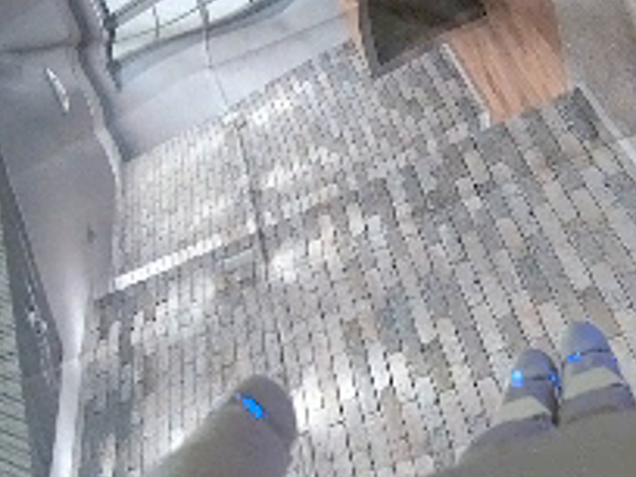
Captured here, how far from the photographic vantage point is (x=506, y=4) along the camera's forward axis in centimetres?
61.1

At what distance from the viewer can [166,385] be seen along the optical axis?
74.6cm

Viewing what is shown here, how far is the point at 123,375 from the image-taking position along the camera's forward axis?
30.60 inches

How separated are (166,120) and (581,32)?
1.483 ft

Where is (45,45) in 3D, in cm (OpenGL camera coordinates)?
(-32.7, 21.9, -90.9)

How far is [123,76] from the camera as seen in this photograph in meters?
0.832

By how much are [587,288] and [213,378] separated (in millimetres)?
379

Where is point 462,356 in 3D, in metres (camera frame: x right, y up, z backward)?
(0.129, -0.095, -0.592)

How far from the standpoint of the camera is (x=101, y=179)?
0.835 m

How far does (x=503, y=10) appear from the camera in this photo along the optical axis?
611 millimetres

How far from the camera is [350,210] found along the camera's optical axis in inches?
26.26

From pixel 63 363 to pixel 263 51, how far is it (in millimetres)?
390

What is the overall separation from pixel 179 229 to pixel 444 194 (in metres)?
0.302

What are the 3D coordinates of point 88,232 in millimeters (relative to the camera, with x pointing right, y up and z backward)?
(-253, 6, -832)

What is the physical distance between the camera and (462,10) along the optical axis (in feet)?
2.068

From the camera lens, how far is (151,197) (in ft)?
2.612

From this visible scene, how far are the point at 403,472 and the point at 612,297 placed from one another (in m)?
0.230

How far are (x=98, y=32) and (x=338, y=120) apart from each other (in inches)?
13.71
